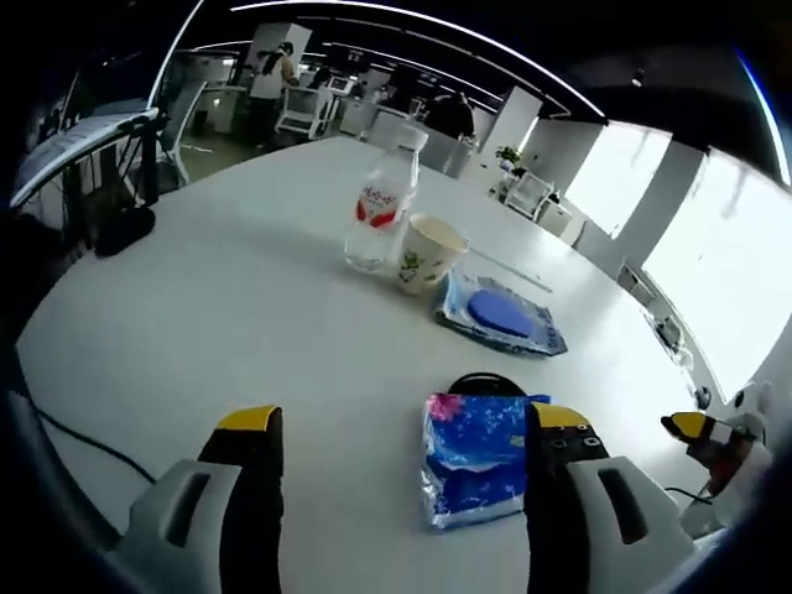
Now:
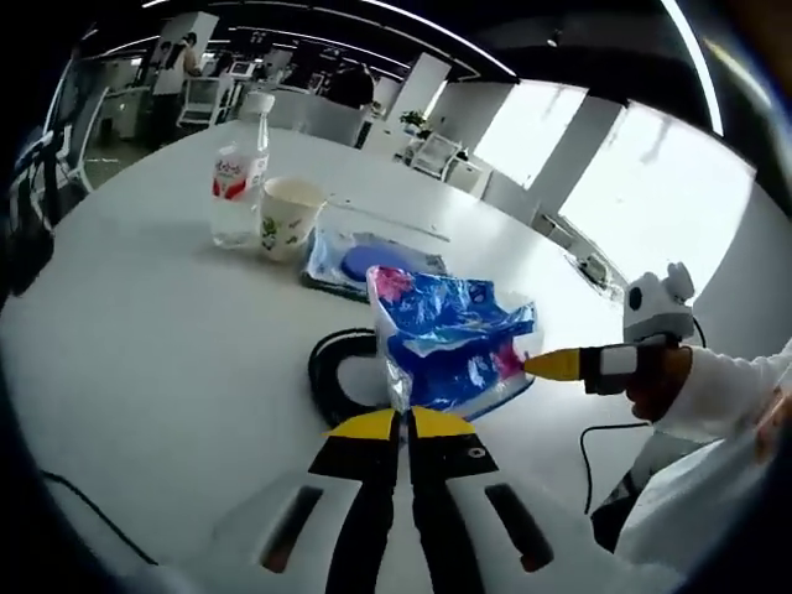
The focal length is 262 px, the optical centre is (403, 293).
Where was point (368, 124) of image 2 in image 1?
[467, 156]
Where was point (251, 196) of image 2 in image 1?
[396, 227]
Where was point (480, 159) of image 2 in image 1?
[571, 202]
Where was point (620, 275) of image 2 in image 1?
[692, 339]
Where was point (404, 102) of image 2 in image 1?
[498, 135]
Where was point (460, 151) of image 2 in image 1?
[553, 193]
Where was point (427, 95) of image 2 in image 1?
[520, 131]
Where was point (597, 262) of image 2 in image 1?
[672, 324]
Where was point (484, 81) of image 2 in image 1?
[574, 119]
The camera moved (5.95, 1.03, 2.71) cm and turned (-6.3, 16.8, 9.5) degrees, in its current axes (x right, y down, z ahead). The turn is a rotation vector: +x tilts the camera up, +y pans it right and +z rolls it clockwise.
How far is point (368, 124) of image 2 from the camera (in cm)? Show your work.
Same point in image 1: (467, 156)
Lens distortion: too large to triangulate
Depth ~ 259.3 cm
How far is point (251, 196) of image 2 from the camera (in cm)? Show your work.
Same point in image 1: (396, 227)
Lens distortion: too large to triangulate
Depth ~ 22.7 cm
